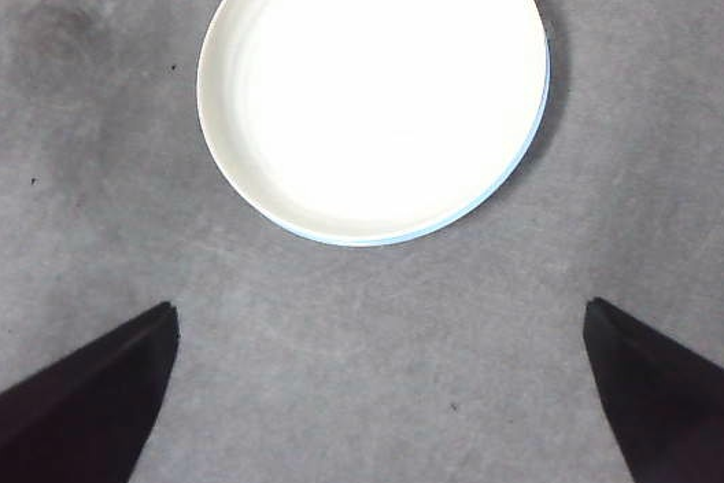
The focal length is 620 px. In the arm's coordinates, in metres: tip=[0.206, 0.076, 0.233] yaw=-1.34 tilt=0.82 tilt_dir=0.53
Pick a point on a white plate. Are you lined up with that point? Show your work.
White plate: at (372, 72)
Going straight down, the gripper lands at: (502, 391)
Gap right in the picture ≈ -0.066 m
Gap up in the picture ≈ 0.184 m
Picture right, in the arm's axes = (cos(yaw), sin(yaw)) = (cos(-1.34), sin(-1.34)) = (0.229, -0.973)
Picture up, in the arm's axes = (-sin(yaw), cos(yaw)) = (0.973, 0.229)
Move = gap right * picture right + gap up * picture up = -0.066 * (0.229, -0.973) + 0.184 * (0.973, 0.229) = (0.164, 0.106) m
New position = tip + move = (0.206, 0.076) + (0.164, 0.106) = (0.370, 0.182) m
Distance to move = sqrt(0.164^2 + 0.106^2) = 0.195 m
Lined up (within 0.02 m)? 0.195 >= 0.02, so no
